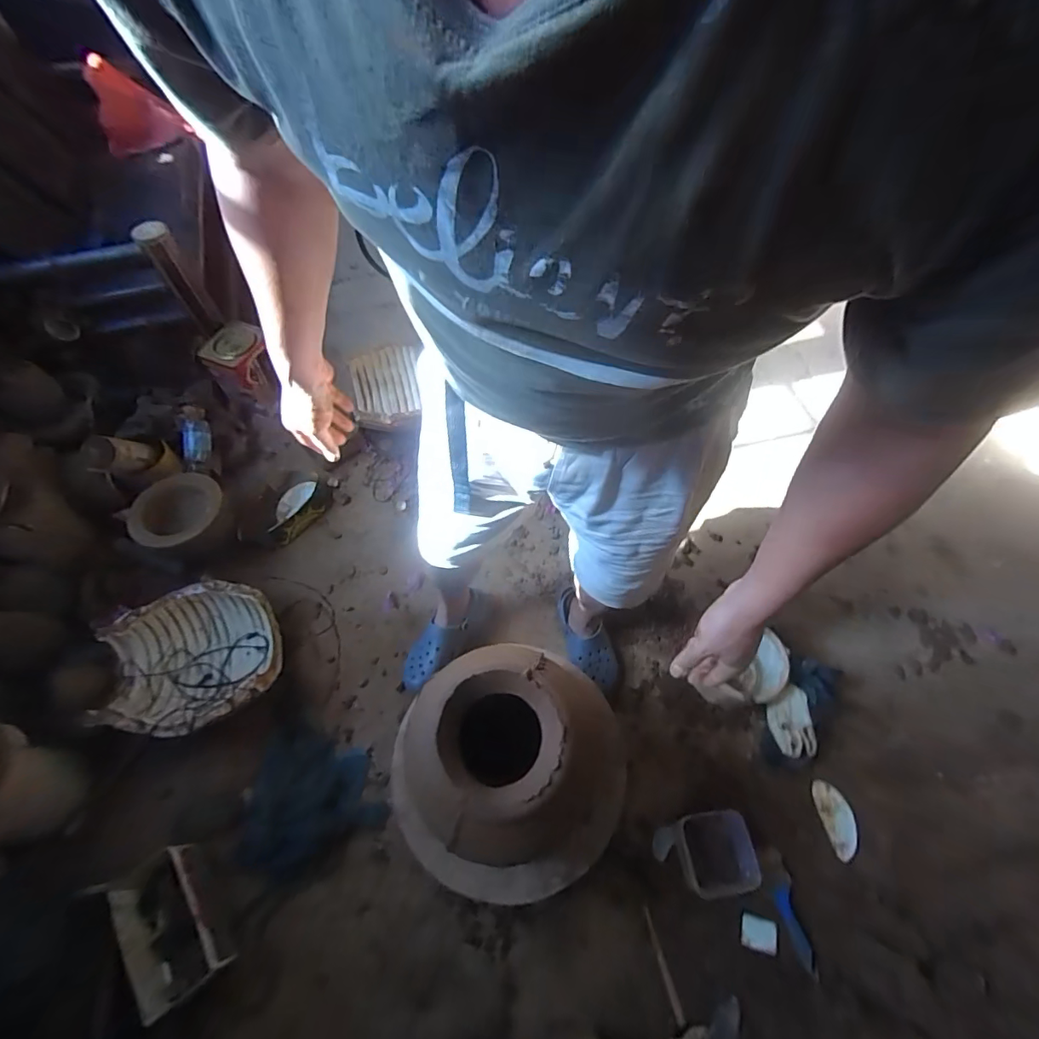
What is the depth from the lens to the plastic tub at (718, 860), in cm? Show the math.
Opposite edges: (706, 811), (730, 897)
Real size across the line of sight ~ 17.7 cm
Apparent size = sqrt((730 - 706)**2 + (897 - 811)**2) = 89 px
Focal length ~ 490 px
Depth = focal length * real size / apparent size = 490 * 17.7 / 89 = 97.4 cm
